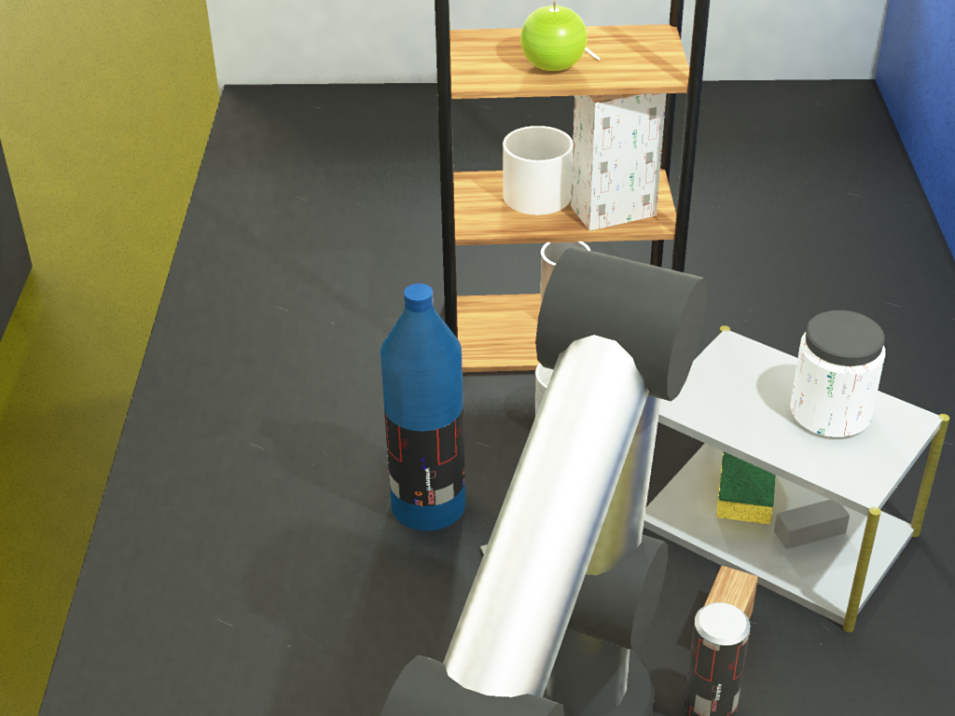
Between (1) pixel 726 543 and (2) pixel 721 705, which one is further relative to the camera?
(1) pixel 726 543

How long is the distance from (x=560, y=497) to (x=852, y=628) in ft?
1.88

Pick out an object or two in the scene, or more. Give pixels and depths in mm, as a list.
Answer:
- block (810,523): 1611 mm
- mug (537,177): 1764 mm

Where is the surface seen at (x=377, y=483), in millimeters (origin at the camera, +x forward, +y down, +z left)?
(1728, 151, 121)

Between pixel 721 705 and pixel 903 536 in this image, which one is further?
pixel 903 536

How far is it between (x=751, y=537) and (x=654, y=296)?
570 mm

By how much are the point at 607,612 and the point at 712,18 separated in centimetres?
142.1

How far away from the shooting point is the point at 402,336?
151.7cm

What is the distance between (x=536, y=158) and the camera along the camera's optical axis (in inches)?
72.60

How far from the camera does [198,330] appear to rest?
6.449ft

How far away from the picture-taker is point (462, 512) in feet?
5.52

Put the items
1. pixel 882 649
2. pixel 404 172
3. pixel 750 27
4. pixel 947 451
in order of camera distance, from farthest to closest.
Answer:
pixel 750 27 > pixel 404 172 > pixel 947 451 > pixel 882 649

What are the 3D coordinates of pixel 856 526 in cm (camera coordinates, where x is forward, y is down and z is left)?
(164.7, 19.3, -43.5)

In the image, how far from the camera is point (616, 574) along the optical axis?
129.1cm

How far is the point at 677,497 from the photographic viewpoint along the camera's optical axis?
1.69m

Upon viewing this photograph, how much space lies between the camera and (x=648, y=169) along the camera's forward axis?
1743 mm

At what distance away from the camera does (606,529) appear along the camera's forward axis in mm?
1268

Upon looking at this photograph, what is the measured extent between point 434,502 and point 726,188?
85.1 centimetres
